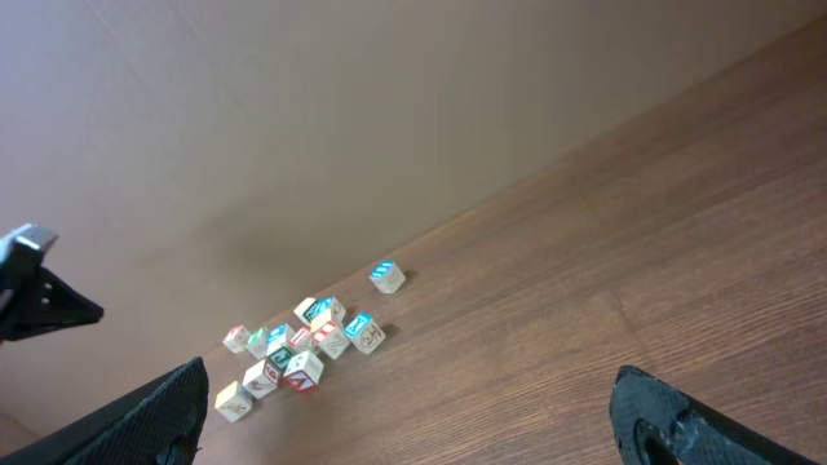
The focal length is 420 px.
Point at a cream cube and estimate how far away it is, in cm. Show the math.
Position in the image: (262, 375)
Opposite edges: (249, 392), (274, 366)
Apparent span = √((274 − 249)² + (392 − 366)²) = 36 px
True span ≈ 4.2 cm
Depth = focal length × true span ÷ apparent span = 420 × 4.2 ÷ 36 = 49.0 cm
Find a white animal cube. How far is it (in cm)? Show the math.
Position in the image: (363, 331)
Opposite edges: (352, 320), (377, 345)
Apparent span = √((377 − 352)² + (345 − 320)²) = 35 px
True span ≈ 3.9 cm
Depth = focal length × true span ÷ apparent span = 420 × 3.9 ÷ 35 = 46.8 cm
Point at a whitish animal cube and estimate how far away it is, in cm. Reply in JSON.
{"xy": [385, 275], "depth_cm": 54.5}
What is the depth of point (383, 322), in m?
0.503
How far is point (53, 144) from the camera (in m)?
0.595
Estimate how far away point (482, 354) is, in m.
0.367
